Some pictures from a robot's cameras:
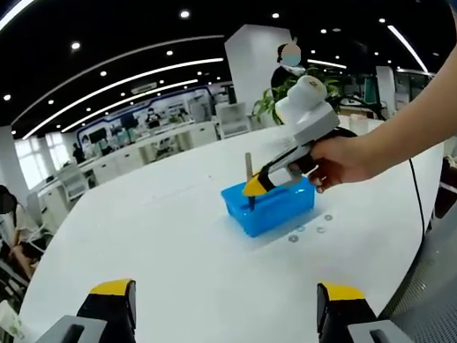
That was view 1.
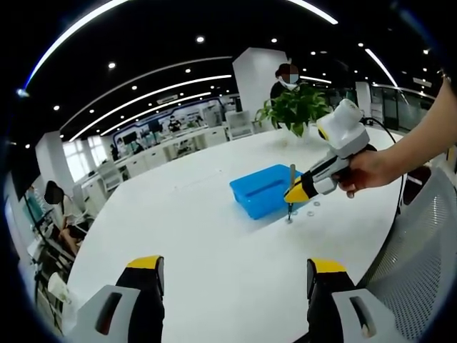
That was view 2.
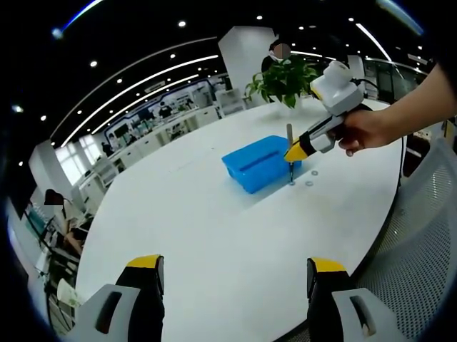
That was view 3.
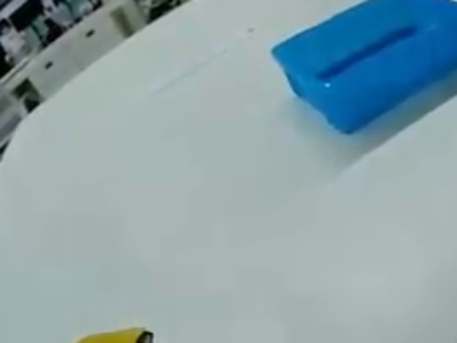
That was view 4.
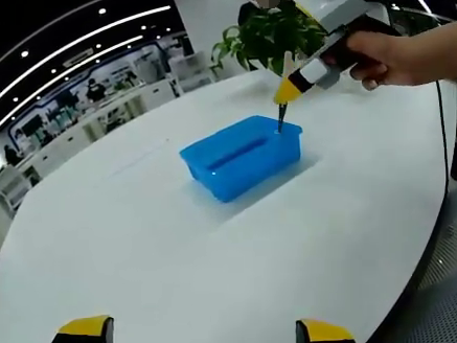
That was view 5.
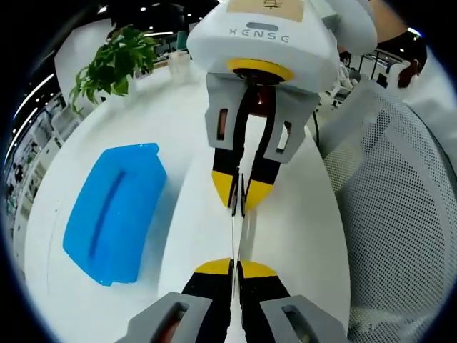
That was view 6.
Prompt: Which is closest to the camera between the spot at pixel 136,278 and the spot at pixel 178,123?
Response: Looks like the spot at pixel 136,278.

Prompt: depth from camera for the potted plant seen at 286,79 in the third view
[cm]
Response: The camera is 50.2 cm from the potted plant seen at 286,79 in the third view.

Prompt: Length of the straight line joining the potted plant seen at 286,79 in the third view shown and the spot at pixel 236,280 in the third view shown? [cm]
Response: Best guess: 69.9 cm.

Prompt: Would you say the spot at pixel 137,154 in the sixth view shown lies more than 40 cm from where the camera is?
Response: No

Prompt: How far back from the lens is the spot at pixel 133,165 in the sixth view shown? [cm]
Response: It's about 19.0 cm away.

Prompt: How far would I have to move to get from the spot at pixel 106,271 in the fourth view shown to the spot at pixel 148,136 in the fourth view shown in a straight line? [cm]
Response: 19.6 cm

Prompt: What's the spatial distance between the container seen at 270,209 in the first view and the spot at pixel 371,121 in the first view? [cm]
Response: Roughly 143.5 cm.

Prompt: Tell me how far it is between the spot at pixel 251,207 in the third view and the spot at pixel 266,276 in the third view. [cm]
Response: I'd say 13.7 cm.

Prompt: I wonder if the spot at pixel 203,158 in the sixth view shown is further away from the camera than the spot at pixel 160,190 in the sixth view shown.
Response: Yes

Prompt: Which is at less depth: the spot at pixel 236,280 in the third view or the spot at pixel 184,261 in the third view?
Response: The spot at pixel 236,280 in the third view is nearer.

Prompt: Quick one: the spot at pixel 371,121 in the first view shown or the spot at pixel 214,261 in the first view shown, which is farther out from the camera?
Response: My answer is the spot at pixel 371,121 in the first view shown.

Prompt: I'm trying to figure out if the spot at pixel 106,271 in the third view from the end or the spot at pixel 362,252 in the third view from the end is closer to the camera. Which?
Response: I'd say the spot at pixel 362,252 in the third view from the end.

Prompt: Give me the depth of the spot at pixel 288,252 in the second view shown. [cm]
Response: Looks like 22.9 cm.

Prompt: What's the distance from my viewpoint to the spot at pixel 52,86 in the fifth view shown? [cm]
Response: Depth: 368.7 cm.

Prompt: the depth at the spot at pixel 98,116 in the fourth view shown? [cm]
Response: Somewhere near 62.9 cm.

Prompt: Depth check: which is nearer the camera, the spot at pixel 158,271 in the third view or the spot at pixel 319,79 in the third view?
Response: Pretty sure it's the spot at pixel 158,271 in the third view.

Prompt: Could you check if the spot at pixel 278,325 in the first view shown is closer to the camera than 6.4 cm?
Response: No

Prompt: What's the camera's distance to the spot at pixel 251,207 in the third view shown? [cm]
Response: Looks like 28.4 cm.

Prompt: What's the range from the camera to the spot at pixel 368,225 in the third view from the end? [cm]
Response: Maybe 22.0 cm.

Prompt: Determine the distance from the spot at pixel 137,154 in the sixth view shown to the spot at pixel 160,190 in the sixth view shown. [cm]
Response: That's roughly 6.2 cm.

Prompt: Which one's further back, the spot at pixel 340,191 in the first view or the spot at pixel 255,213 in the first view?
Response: The spot at pixel 340,191 in the first view is the farther one.

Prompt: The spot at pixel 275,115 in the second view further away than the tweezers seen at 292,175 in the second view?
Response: Yes

